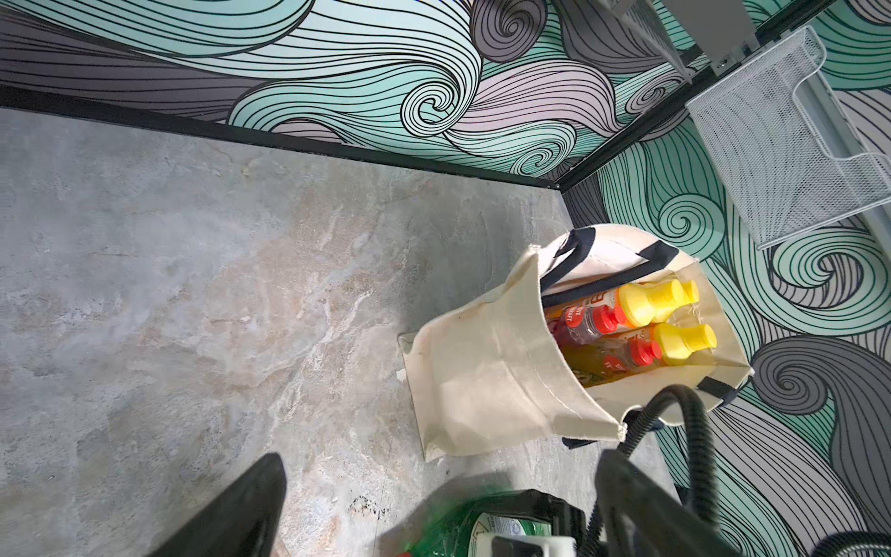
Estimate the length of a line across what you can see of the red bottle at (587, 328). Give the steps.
Physical size ≈ 4.1 cm
Edge pixels: (585, 306), (589, 343)
Size in the image = √((589 − 585)² + (343 − 306)²) = 37 px
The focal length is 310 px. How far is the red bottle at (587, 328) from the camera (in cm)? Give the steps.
Distance from the camera = focal length × physical size / size in the image = 310 × 4.1 / 37 = 34.4 cm
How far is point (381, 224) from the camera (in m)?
0.467
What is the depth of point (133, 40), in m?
0.300
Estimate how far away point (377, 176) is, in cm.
49.3
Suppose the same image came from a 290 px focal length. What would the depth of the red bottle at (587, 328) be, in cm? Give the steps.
Distance from the camera = focal length × physical size / size in the image = 290 × 4.1 / 37 = 32.1 cm
